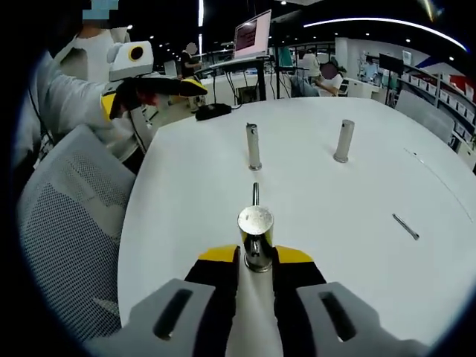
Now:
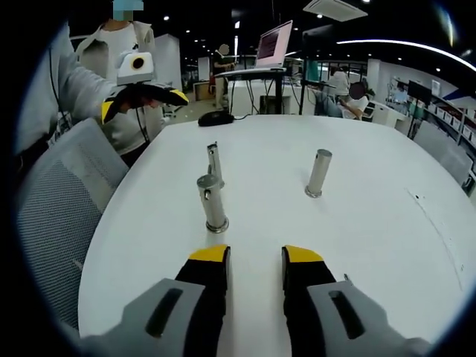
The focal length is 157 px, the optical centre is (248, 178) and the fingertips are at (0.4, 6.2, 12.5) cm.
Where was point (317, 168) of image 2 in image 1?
[344, 135]
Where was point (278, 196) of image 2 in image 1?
[314, 166]
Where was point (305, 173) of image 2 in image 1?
[325, 145]
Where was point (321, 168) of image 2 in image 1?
[347, 135]
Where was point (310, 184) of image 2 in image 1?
[338, 151]
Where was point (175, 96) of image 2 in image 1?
[188, 85]
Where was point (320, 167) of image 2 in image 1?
[347, 135]
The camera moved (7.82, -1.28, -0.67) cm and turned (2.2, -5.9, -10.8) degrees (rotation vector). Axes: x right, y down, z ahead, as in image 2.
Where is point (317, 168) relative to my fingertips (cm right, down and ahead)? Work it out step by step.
Match in image 1: (344, 135)
Lens distortion: too large to triangulate
Estimated depth ≈ 18.2 cm
Right of the camera ≈ 8.6 cm
Down from the camera ≈ -1.3 cm
From the fingertips = (right, down, depth) - fingertips = (8.6, -1.3, 18.2) - (0.4, 6.2, 12.5) = (8.2, -7.5, 5.7) cm
Would closing now pinch that exact spot? no
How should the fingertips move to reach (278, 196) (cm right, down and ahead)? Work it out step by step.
Match in image 1: (314, 166)
Lens distortion: too large to triangulate
Estimated depth ≈ 20.8 cm
Right of the camera = (x - centre x) · depth / focal length = (278 - 248) · 20.8 / 157 = 4.0 cm
Down from the camera = (y - centre y) · depth / focal length = (196 - 178) · 20.8 / 157 = 2.4 cm
From the fingertips = (right, down, depth) - fingertips = (4.0, 2.4, 20.8) - (0.4, 6.2, 12.5) = (3.6, -3.8, 8.3) cm
Would closing now pinch that exact spot? no
